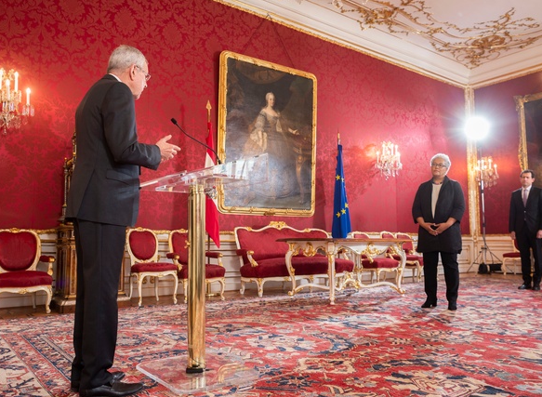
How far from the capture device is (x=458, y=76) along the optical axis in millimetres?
10753

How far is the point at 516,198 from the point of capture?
7.05 metres

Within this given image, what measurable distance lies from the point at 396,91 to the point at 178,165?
524cm

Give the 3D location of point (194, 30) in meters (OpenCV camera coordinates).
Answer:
(-1.11, -2.45, 6.58)

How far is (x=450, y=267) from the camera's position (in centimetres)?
456

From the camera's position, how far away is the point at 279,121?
7351 mm

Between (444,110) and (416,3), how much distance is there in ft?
9.94

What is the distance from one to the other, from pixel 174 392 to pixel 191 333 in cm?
31

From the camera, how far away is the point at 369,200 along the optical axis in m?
8.63

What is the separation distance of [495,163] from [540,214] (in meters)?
3.74

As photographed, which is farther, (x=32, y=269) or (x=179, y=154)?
(x=179, y=154)

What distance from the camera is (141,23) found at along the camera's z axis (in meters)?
6.11

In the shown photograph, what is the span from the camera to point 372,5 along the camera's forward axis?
819 centimetres

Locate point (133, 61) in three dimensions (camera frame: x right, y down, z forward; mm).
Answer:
(-645, -641, 2115)

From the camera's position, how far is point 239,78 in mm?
6944

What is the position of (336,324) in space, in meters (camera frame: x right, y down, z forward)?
(0.54, 1.06, 3.76)

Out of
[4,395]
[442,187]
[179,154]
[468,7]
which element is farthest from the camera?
[468,7]

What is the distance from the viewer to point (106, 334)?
1.92 meters

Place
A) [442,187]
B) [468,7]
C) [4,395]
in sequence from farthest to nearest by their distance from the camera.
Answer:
[468,7]
[442,187]
[4,395]

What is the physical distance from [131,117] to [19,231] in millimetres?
3723

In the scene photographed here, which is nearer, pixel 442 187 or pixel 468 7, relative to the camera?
pixel 442 187

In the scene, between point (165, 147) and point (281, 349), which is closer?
point (165, 147)

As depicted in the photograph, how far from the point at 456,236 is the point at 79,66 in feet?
15.9
